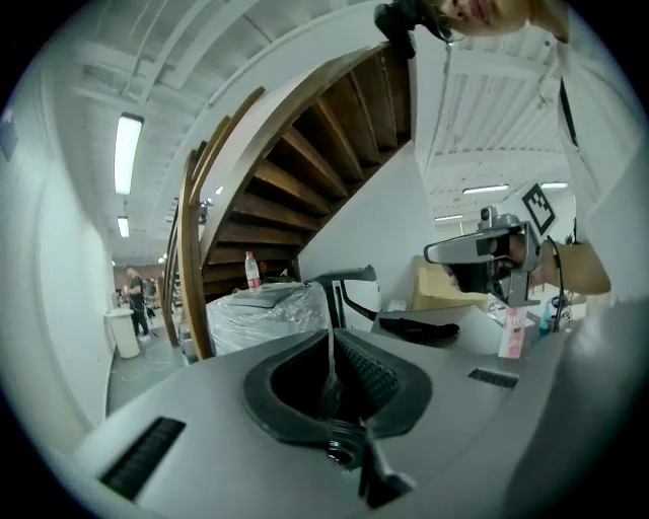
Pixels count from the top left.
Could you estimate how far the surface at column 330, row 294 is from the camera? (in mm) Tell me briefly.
In this image, the depth of the surface at column 330, row 294 is roughly 1350 millimeters.
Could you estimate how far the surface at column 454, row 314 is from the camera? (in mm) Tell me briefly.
In this image, the depth of the surface at column 454, row 314 is roughly 611 millimeters.
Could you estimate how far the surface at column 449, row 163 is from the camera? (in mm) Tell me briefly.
In this image, the depth of the surface at column 449, row 163 is roughly 1812 millimeters.
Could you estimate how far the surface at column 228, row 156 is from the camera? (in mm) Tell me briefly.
In this image, the depth of the surface at column 228, row 156 is roughly 865 millimeters.
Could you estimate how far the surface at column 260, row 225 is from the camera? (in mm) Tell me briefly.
In this image, the depth of the surface at column 260, row 225 is roughly 1331 millimeters.
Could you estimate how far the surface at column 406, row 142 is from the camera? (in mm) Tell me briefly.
In this image, the depth of the surface at column 406, row 142 is roughly 1426 millimeters.
